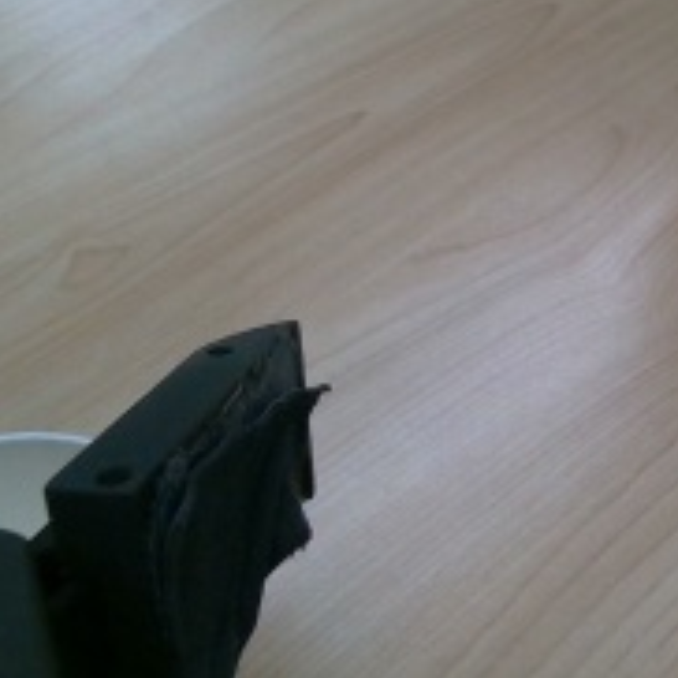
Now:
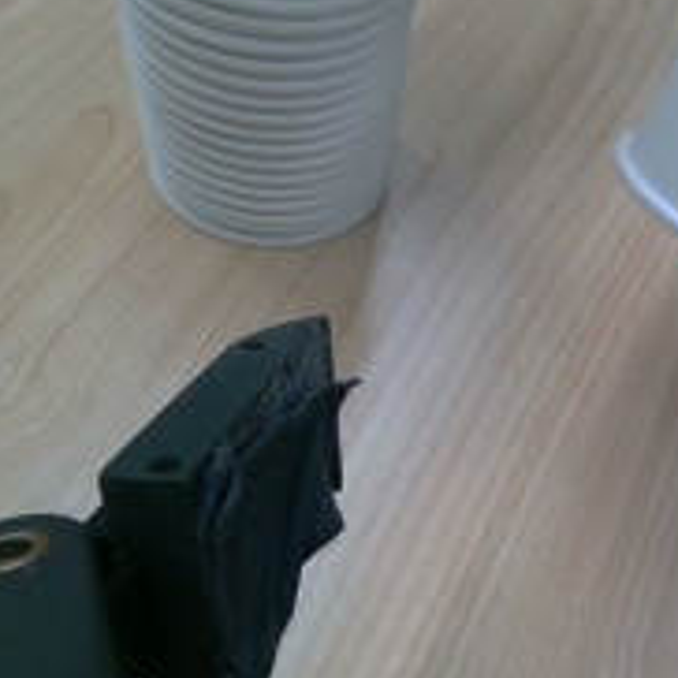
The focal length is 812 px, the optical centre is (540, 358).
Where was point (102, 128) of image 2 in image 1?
out of view
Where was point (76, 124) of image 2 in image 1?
[672, 94]
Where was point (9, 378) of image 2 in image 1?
[614, 267]
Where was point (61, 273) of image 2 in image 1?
[653, 203]
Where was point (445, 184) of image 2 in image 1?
out of view
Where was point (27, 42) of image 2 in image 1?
[645, 22]
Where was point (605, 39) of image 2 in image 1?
out of view
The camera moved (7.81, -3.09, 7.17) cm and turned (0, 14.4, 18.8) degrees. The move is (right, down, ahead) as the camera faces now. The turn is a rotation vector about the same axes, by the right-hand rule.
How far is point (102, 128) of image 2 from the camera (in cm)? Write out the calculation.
Match in image 1: out of view, so can't triangulate
Depth ≈ 24.5 cm
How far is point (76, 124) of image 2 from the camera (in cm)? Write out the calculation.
Match in image 1: (672, 94)
Lens distortion: small
With the camera's turn undone = (672, 94) rotated by (0, -14.4, -18.8) degrees = (378, 98)
Disparity in x = 378 - 76 = 302 px
Pixels from centre = 378 - 540 = -162 px
Depth = (focal length × move right - pixels from centre × move ahead) / disparity = (812 × 7.81 - (-162) × 7.17) / 302 = (6341.72 - (-1161.54)) / 302 = 7503.26 / 302 = 24.8 cm
